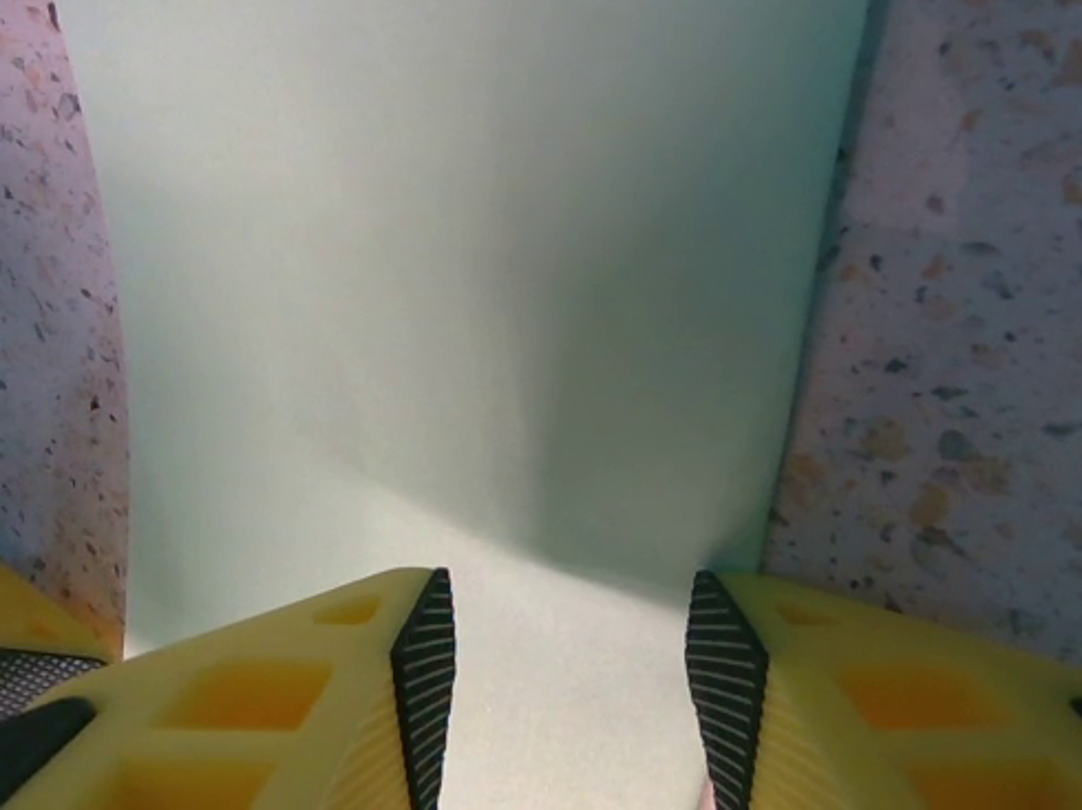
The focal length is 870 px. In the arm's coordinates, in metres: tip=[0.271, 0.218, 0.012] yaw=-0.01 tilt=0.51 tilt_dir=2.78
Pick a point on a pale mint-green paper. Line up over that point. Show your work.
Pale mint-green paper: pixel (464, 43)
Going straight down, the gripper lands at: (600, 580)
Error right in the image ≈ -0.015 m
Error up in the image ≈ 0.059 m
Image right, in the arm's axes = (cos(yaw), sin(yaw)) = (cos(-0.01), sin(-0.01)) = (1.000, -0.010)
Image up, in the arm's axes = (-sin(yaw), cos(yaw)) = (0.010, 1.000)
Move = error right × image right + error up × image up = -0.015 × (1.000, -0.010) + 0.059 × (0.010, 1.000) = (-0.014, 0.059) m
Target = tip + move = (0.271, 0.218) + (-0.014, 0.059) = (0.257, 0.277) m
Distance to move = √((-0.014)² + 0.059²) = 0.061 m
Lined up before the move (within 0.02 m)? 0.061 ≥ 0.02, so no
